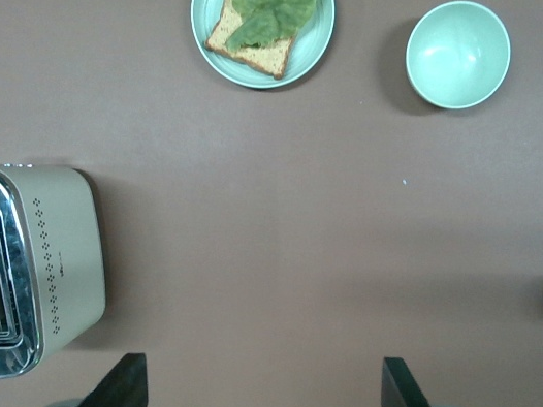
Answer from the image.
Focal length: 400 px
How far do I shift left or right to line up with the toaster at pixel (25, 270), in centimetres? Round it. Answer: For the toaster at pixel (25, 270): 29 centimetres left.
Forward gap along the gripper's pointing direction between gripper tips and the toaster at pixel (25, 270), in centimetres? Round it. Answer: Approximately 29 centimetres.
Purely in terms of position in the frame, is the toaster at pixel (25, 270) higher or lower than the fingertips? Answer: In the frame, the toaster at pixel (25, 270) appears higher than the fingertips.
